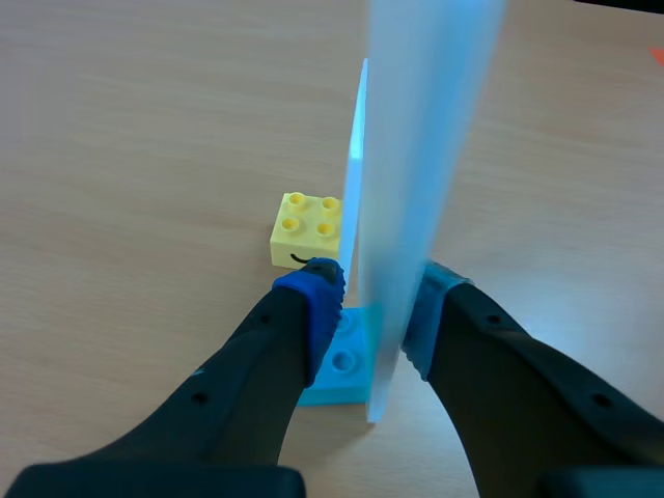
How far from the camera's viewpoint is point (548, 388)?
0.07 metres

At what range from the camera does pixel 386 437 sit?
0.15 m

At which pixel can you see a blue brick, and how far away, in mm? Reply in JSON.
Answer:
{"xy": [342, 365], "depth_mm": 143}

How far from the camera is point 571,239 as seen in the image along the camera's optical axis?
0.725 ft

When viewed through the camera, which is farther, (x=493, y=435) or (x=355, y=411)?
(x=355, y=411)

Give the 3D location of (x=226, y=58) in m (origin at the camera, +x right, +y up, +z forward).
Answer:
(-0.080, 0.146, 0.297)

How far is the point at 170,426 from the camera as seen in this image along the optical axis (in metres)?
0.06

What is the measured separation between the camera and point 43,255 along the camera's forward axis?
7.36 inches

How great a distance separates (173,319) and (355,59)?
9.46 inches

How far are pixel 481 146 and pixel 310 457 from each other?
0.21 m

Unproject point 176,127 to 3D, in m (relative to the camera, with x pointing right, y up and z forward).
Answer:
(-0.097, 0.079, 0.247)

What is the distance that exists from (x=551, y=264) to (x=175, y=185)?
0.20m

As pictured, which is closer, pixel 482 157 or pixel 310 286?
pixel 310 286

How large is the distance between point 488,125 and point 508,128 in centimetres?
1.5

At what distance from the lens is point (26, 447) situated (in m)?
0.14

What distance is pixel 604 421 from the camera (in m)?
0.06

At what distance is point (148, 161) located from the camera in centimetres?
22.8

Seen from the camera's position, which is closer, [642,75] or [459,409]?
[459,409]
